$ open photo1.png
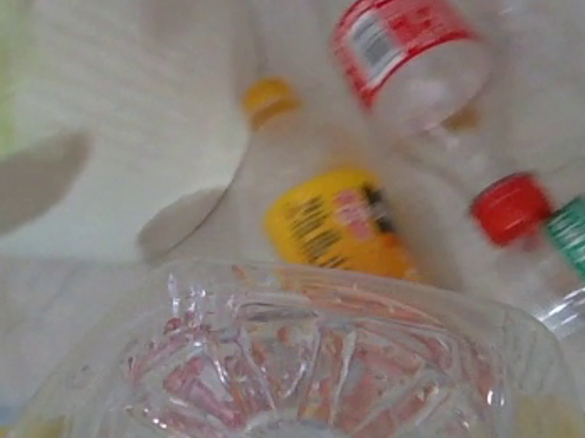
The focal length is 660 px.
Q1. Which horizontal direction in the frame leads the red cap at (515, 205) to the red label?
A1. left

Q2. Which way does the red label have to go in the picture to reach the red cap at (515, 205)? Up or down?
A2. down

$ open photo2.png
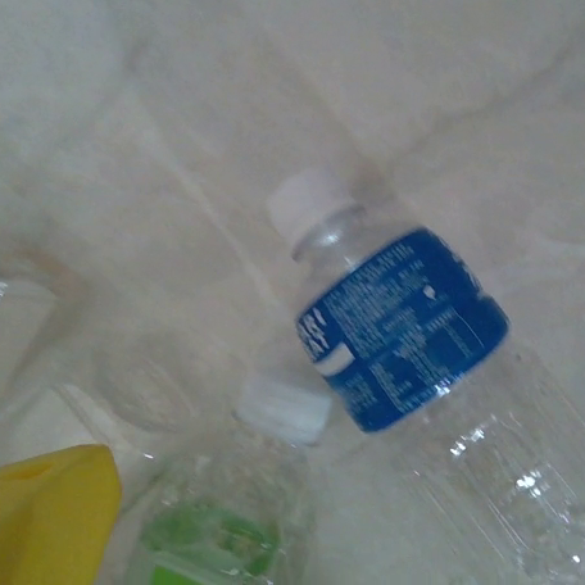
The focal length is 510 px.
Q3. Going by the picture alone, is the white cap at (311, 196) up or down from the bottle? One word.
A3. up

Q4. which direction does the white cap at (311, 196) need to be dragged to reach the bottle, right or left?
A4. right

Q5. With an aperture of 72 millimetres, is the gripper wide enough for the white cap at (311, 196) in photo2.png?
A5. yes

